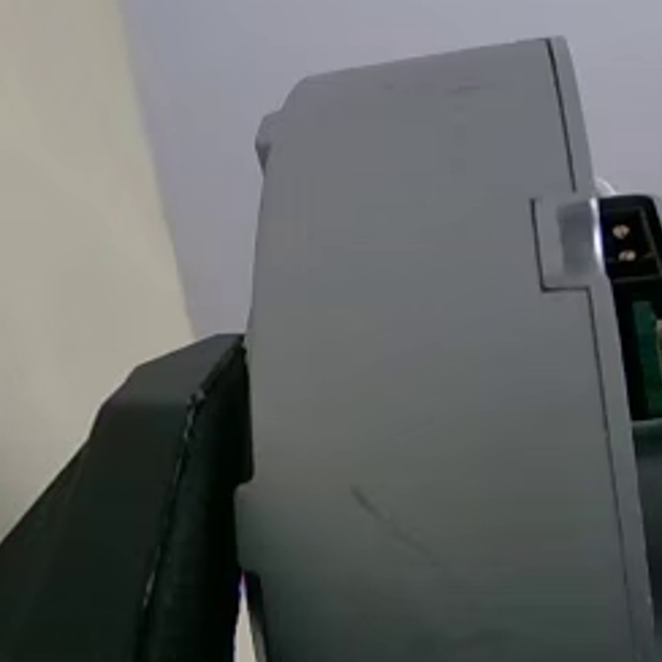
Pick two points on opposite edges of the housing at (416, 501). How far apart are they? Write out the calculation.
True size: about 2.9 cm
Endpoints: (239, 525), (634, 472)
Apparent size = sqrt((634 - 239)^2 + (525 - 472)^2) = 399 px
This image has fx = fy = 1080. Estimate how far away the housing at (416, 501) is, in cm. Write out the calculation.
Distance = focal length * true size / apparent size = 1080 * 2.9 / 399 = 7.8 cm
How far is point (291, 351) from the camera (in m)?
0.087
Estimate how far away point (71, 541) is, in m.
0.068
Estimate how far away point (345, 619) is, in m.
0.077
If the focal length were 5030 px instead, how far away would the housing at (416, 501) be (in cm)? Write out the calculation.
Distance = focal length * true size / apparent size = 5030 * 2.9 / 399 = 36.6 cm
